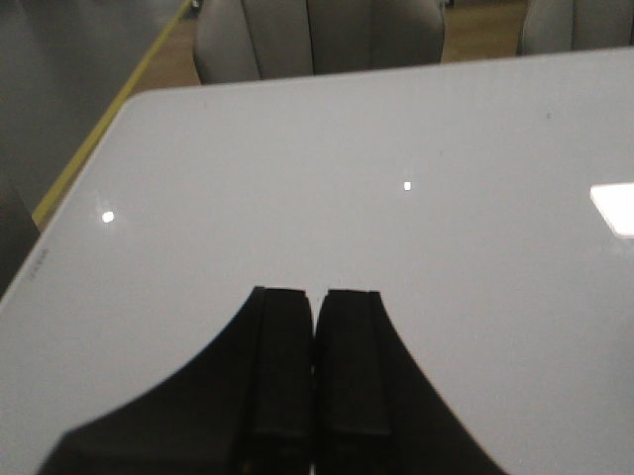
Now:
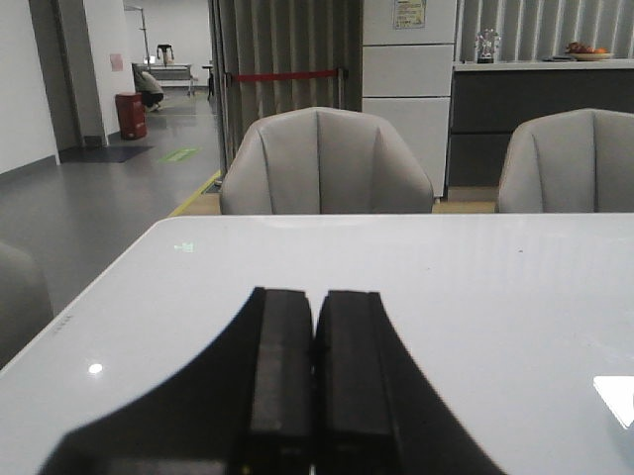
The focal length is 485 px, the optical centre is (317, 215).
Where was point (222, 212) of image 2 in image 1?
[199, 75]
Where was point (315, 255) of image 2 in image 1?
[311, 141]
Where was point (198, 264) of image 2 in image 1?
[180, 164]
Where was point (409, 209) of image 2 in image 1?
[416, 52]
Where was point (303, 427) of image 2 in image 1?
on the gripper
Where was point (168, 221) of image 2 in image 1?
[140, 100]
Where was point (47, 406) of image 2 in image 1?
[38, 378]
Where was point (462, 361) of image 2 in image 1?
[482, 286]
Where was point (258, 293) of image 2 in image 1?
on the gripper
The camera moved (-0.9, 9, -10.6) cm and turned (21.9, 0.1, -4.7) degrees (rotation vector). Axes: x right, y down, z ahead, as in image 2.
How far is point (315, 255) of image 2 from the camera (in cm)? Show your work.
Same point in image 1: (311, 141)
Lens distortion: small
Corrected for the turn = (311, 141) rotated by (-21.9, -0.1, 4.7) degrees = (308, 328)
Shift in y = 328 − 255 = 73 px
Pixels from centre = 328 − 215 = 113 px
Depth = (focal length × move down − pixels from centre × move ahead) / shift = (485 × 9 − 113 × (-10.6)) / 73 = (4365 − (-1197.8)) / 73 = 5562.8 / 73 = 76.2 cm
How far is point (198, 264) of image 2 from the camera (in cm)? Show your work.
Same point in image 1: (180, 164)
Lens distortion: small
Corrected for the turn = (180, 164) rotated by (-21.9, -0.1, 4.7) degrees = (172, 341)
Shift in y = 341 − 264 = 77 px
Pixels from centre = 341 − 215 = 126 px
Depth = (focal length × move down − pixels from centre × move ahead) / shift = (485 × 9 − 126 × (-10.6)) / 77 = (4365 − (-1335.6)) / 77 = 5700.6 / 77 = 74.0 cm
